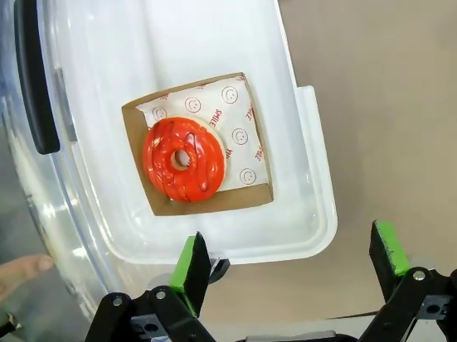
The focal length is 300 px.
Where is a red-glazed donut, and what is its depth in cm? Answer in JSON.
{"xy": [194, 183], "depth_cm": 29.6}
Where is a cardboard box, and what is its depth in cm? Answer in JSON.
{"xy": [255, 195], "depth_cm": 30.9}
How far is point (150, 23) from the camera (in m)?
0.303
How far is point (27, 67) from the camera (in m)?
0.121
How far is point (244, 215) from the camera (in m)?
0.329
